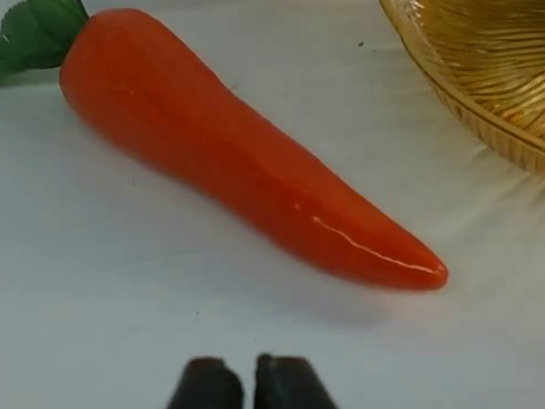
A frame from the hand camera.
(1) what depth is the loose carrot at column 233, row 147 at
1: 43.1cm
2: 19.3cm
3: 12.9cm
4: 28.8cm
Solution: 4
(2) What's the depth of the surface at column 8, row 310 in this frame?
1: 58.5cm
2: 27.8cm
Solution: 2
(3) I want the one farther from the camera, the surface at column 541, row 12 or the surface at column 107, row 134.
1: the surface at column 107, row 134
2: the surface at column 541, row 12
Solution: 2
(4) Give the depth of the surface at column 211, row 263 relative to the camera.
1: 13.9cm
2: 29.3cm
Solution: 2
(5) Distance of the surface at column 90, row 265 from the lens?
1: 29.1cm
2: 62.0cm
3: 13.6cm
4: 132.2cm
Solution: 1
(6) please estimate depth for the surface at column 369, row 15
1: 18.8cm
2: 39.0cm
3: 27.1cm
Solution: 2
(7) Give me the range from the camera to the surface at column 242, row 60.
1: 51.6cm
2: 36.6cm
3: 102.3cm
4: 72.6cm
Solution: 2
(8) The surface at column 369, row 15 is how far from the surface at column 242, row 60?
1: 1.7cm
2: 3.9cm
3: 2.6cm
4: 5.8cm
Solution: 4
